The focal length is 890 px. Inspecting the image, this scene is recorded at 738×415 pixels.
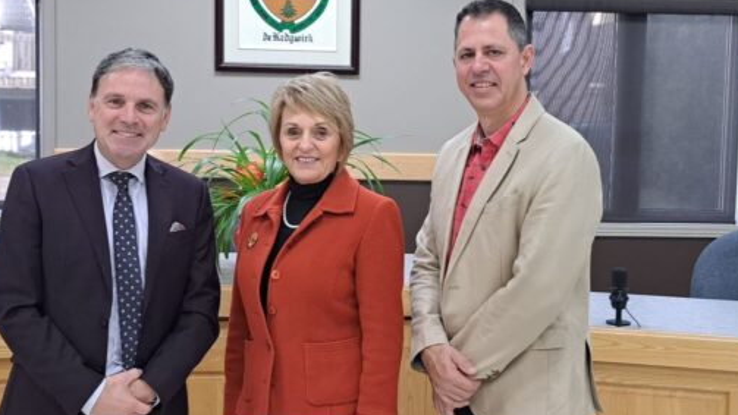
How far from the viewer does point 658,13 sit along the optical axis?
4.87 meters

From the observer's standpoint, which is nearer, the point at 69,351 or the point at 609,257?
the point at 69,351

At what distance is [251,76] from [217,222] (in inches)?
85.1

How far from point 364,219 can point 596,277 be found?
3303mm

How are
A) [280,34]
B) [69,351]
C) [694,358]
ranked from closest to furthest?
[69,351]
[694,358]
[280,34]

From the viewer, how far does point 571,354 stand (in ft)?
5.99

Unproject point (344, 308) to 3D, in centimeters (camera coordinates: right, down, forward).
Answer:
(-5, 20, 174)

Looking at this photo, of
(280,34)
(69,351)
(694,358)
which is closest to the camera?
(69,351)

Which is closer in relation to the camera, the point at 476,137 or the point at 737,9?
the point at 476,137

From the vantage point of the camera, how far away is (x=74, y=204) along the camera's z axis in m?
1.75

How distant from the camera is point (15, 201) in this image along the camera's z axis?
5.69 ft

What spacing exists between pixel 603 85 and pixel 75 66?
2846 millimetres

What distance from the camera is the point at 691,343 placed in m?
2.47

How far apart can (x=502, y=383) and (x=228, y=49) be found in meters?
3.20

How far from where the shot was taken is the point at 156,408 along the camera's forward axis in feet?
5.97

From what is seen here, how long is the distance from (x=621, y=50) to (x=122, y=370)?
3827mm

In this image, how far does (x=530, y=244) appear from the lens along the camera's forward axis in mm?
1764

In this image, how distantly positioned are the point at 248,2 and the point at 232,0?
84 millimetres

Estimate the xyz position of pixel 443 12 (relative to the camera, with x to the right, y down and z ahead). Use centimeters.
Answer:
(40, -104, 468)

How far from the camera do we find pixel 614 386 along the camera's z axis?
256cm

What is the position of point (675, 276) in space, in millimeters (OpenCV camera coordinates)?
(1701, 381, 4928)

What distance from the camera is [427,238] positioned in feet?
6.94

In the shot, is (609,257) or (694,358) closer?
(694,358)
